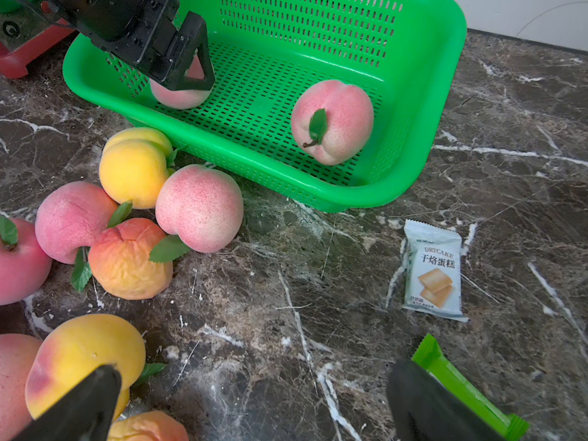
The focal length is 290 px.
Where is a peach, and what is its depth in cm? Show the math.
Position in the image: (199, 203)
Endpoints: (163, 188), (240, 226)
Span in pixels = √((240 - 163)² + (226 - 188)²) = 86 px
Actual span ≈ 7.8 cm
Depth = focal length · actual span / span in pixels = 290 · 7.8 / 86 = 26.3 cm
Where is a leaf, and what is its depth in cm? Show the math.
Position in the image: (126, 207)
Endpoints: (109, 227), (131, 201)
Span in pixels = √((131 - 109)² + (227 - 201)²) = 34 px
Actual span ≈ 3.1 cm
Depth = focal length · actual span / span in pixels = 290 · 3.1 / 34 = 26.4 cm
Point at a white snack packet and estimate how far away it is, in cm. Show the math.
Position in the image: (433, 243)
Endpoints: (435, 315), (436, 227)
Span in pixels = √((436 - 435)² + (315 - 227)²) = 88 px
Actual span ≈ 8.3 cm
Depth = focal length · actual span / span in pixels = 290 · 8.3 / 88 = 27.4 cm
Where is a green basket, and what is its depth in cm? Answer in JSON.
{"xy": [306, 23], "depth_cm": 37.5}
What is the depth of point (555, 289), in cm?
26.4
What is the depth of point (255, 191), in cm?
33.4
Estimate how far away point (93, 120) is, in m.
0.40
